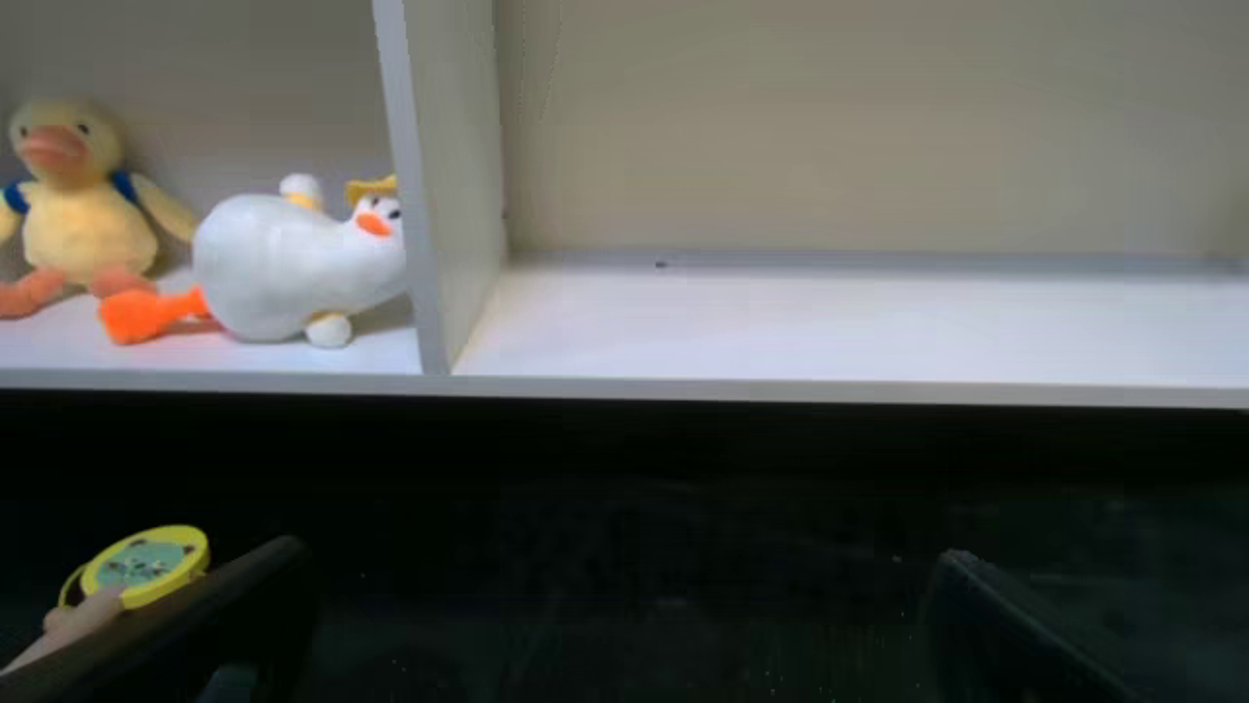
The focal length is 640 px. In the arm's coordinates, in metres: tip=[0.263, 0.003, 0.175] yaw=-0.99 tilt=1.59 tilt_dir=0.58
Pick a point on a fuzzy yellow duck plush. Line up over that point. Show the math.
Fuzzy yellow duck plush: pixel (79, 204)
Going straight down, the gripper lands: below the picture
Gap right in the picture ≈ -0.316 m
Gap up in the picture ≈ 0.280 m
Picture right, in the arm's axes = (cos(yaw), sin(yaw)) = (cos(-0.99), sin(-0.99)) = (0.549, -0.836)
Picture up, in the arm's axes = (-sin(yaw), cos(yaw)) = (0.836, 0.549)
Move = gap right × picture right + gap up × picture up = -0.316 × (0.549, -0.836) + 0.280 × (0.836, 0.549) = (0.061, 0.418) m
New position = tip + move = (0.263, 0.003) + (0.061, 0.418) = (0.324, 0.421) m
Distance to move = √(0.061² + 0.418²) = 0.422 m
Lined up already (within 0.02 m)? 0.422 ≥ 0.02, so no
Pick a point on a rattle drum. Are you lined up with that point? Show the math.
Rattle drum: pixel (137, 569)
Going straight down, the gripper lands: below the picture
Gap right in the picture ≈ -0.228 m
Gap up in the picture ≈ 0.135 m
Picture right, in the arm's axes = (cos(yaw), sin(yaw)) = (cos(-0.99), sin(-0.99)) = (0.549, -0.836)
Picture up, in the arm's axes = (-sin(yaw), cos(yaw)) = (0.836, 0.549)
Move = gap right × picture right + gap up × picture up = -0.228 × (0.549, -0.836) + 0.135 × (0.836, 0.549) = (-0.012, 0.265) m
New position = tip + move = (0.263, 0.003) + (-0.012, 0.265) = (0.251, 0.268) m
Distance to move = √((-0.012)² + 0.265²) = 0.265 m
Lined up (within 0.02 m)? 0.265 ≥ 0.02, so no
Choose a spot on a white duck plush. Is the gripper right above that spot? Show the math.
White duck plush: pixel (295, 264)
Going straight down, the gripper lands: below the picture
Gap right in the picture ≈ -0.159 m
Gap up in the picture ≈ 0.208 m
Picture right, in the arm's axes = (cos(yaw), sin(yaw)) = (cos(-0.99), sin(-0.99)) = (0.549, -0.836)
Picture up, in the arm's axes = (-sin(yaw), cos(yaw)) = (0.836, 0.549)
Move = gap right × picture right + gap up × picture up = -0.159 × (0.549, -0.836) + 0.208 × (0.836, 0.549) = (0.087, 0.247) m
New position = tip + move = (0.263, 0.003) + (0.087, 0.247) = (0.350, 0.250) m
Distance to move = √(0.087² + 0.247²) = 0.262 m
Lined up (within 0.02 m)? 0.262 ≥ 0.02, so no
